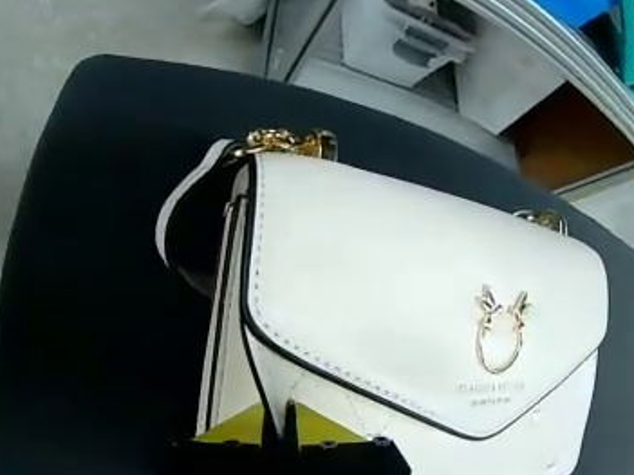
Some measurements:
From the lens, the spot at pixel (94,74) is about 0.166 m away.
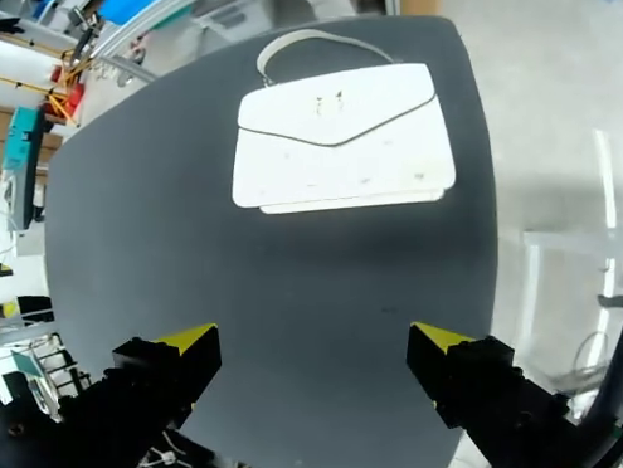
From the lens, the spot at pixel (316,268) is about 0.286 m away.
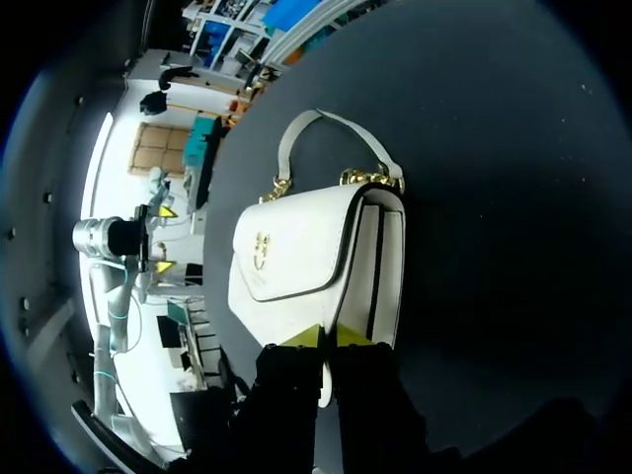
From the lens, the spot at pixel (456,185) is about 0.108 m away.
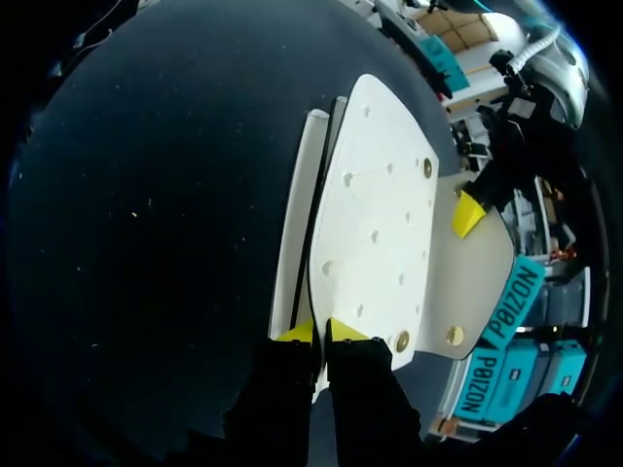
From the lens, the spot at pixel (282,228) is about 0.121 m away.
